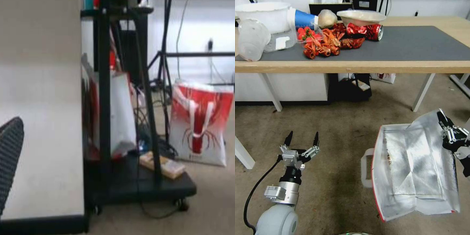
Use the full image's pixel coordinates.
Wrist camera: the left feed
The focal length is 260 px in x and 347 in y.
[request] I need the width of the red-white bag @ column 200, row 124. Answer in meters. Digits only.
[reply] 0.26
